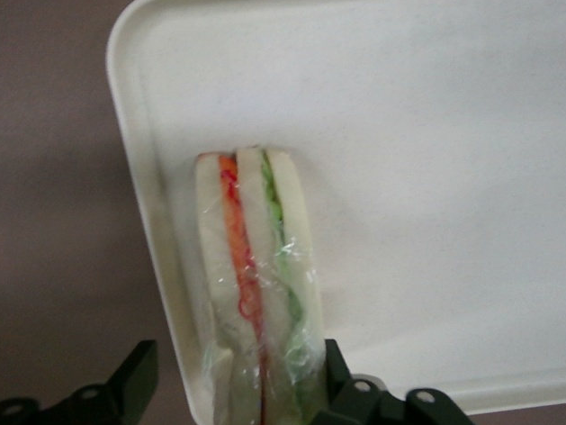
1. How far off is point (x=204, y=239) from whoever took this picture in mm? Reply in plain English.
Depth: 143 mm.
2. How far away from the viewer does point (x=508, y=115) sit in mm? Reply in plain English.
I'd estimate 189 mm.
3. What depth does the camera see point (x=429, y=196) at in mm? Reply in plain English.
Looks like 200 mm.
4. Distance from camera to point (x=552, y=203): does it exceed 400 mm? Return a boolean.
false
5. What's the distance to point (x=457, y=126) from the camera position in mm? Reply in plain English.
Looks like 189 mm.
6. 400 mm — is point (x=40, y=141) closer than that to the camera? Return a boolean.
true
